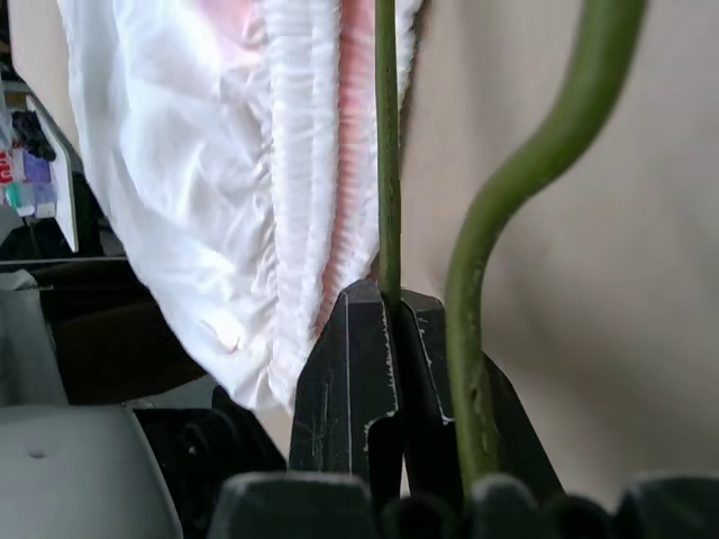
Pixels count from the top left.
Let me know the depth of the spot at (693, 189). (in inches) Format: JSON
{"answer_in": 3.2}
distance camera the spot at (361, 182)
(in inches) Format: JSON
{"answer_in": 5.0}
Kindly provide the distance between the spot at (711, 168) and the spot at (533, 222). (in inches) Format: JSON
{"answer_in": 1.3}
